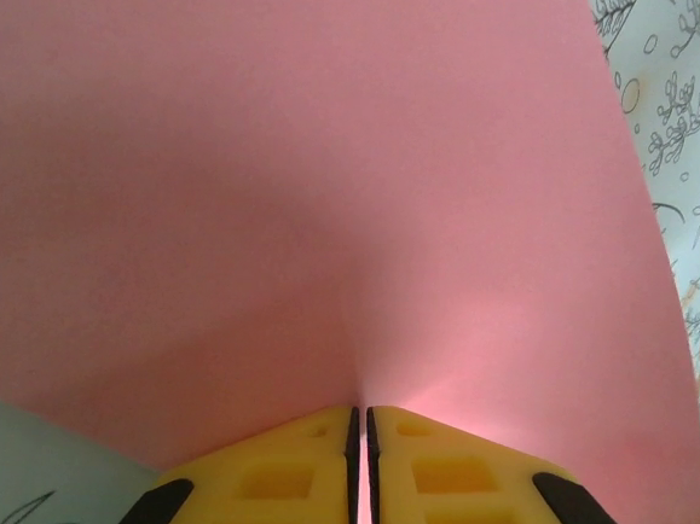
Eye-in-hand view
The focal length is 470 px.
I'm checking: point 489,402 further than 2.9 inches from the camera? (yes/no) -> yes
Tell me the distance between point 359,122 and point 114,522. Tell me briefly. -> About 2.8 inches apart.
What is the Euclidean distance between point 489,402 and point 501,65? Answer in a sentence. -> It's about 3.1 inches.
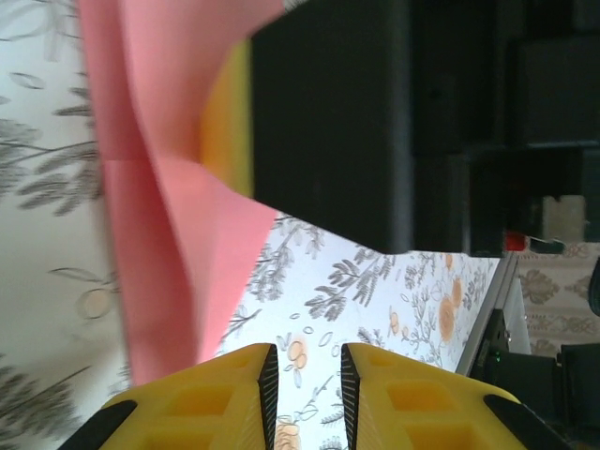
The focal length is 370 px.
I'm checking: point 559,128 further than 1 inch from the camera? (yes/no) -> yes
Tell me the distance between point 559,128 and point 308,294. Tell me briefly. -> About 4.9 inches apart.
What is the Euclidean distance between point 392,321 and point 498,87? Answer in a sentence. -> It's about 7.4 inches.
